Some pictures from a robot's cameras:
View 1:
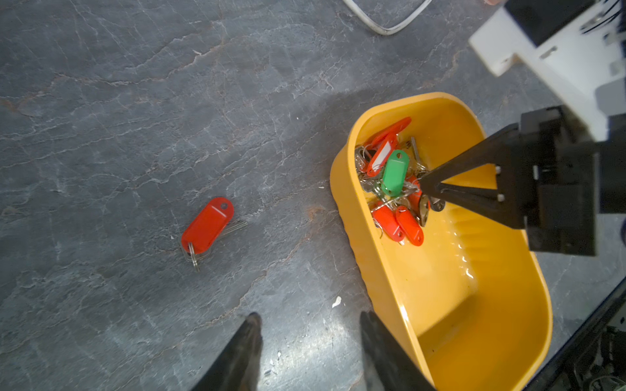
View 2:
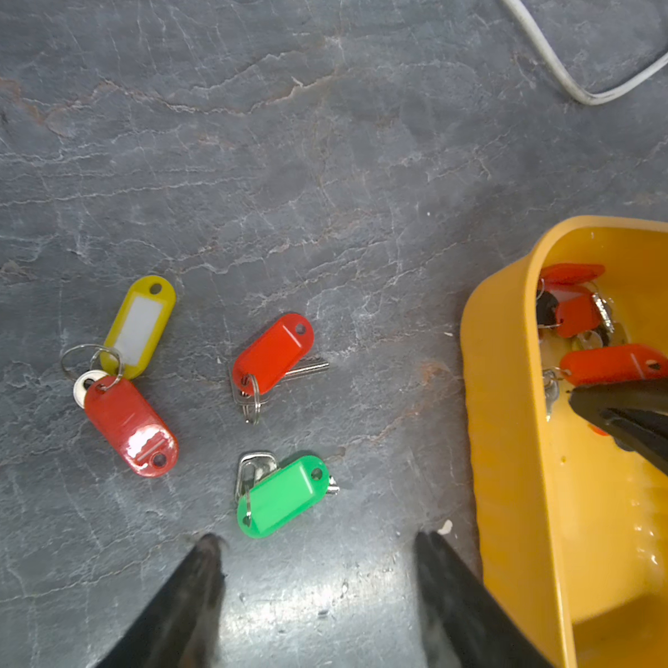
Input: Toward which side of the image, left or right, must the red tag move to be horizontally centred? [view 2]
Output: Right
